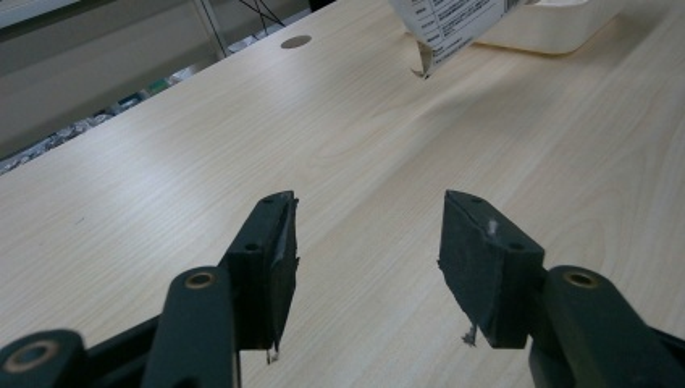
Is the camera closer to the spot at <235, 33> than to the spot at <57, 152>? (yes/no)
No
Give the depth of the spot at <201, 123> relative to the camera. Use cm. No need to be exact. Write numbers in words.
Thirty-nine centimetres
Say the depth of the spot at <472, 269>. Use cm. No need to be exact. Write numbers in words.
Nine centimetres
